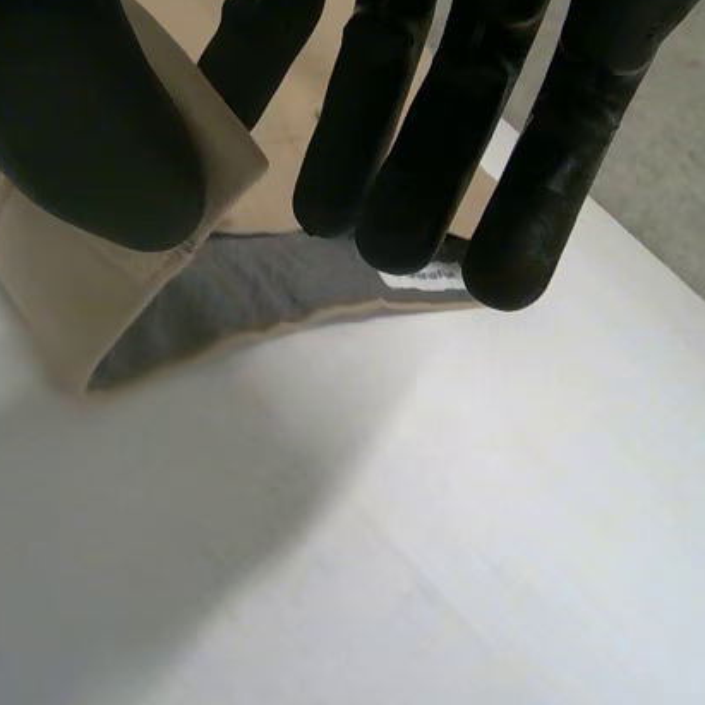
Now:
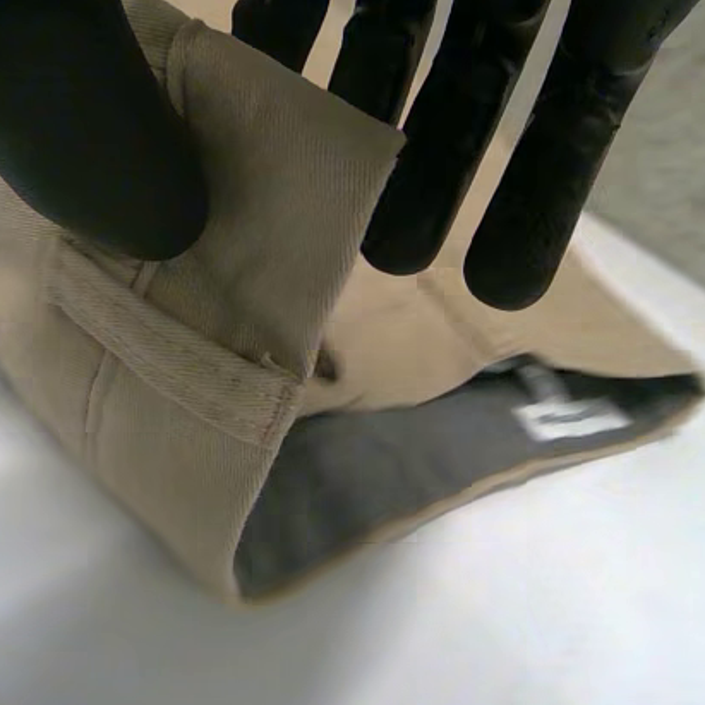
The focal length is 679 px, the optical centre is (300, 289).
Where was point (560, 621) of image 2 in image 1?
[351, 426]
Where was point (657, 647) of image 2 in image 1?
[434, 455]
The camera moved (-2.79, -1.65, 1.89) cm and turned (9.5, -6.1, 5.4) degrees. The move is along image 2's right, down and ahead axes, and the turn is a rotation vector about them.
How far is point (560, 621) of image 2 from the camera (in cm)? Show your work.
In image 1: (351, 426)
Lens distortion: small
With the camera's turn undone = (351, 426) rotated by (-9.5, 6.1, -5.4) degrees = (448, 542)
Parallax in x = 448 - 560 = -112 px
Pixels from centre = 448 - 300 = 148 px
Depth = (focal length * move right - pixels from centre * move ahead) / parallax = (679 * (-2.79) - 148 * 1.89) / (-112) = (-1894.41 - 279.72) / (-112) = -2174.13 / (-112) = 19.4 cm
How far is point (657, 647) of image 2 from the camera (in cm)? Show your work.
In image 1: (434, 455)
Lens distortion: small
With the camera's turn undone = (434, 455) rotated by (-9.5, 6.1, -5.4) degrees = (543, 569)
Parallax in x = 543 - 657 = -114 px
Pixels from centre = 543 - 300 = 243 px
Depth = (focal length * move right - pixels from centre * move ahead) / parallax = (679 * (-2.79) - 243 * 1.89) / (-114) = (-1894.41 - 459.27) / (-114) = -2353.68 / (-114) = 20.6 cm
